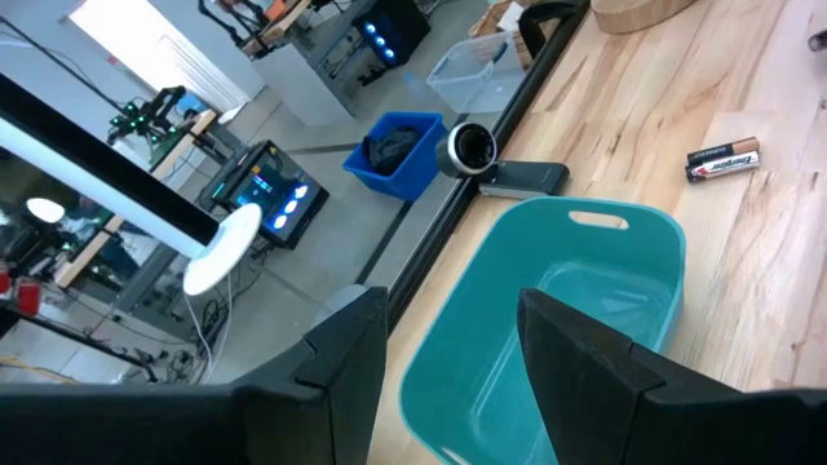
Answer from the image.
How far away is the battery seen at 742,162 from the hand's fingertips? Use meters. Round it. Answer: 0.35 m away.
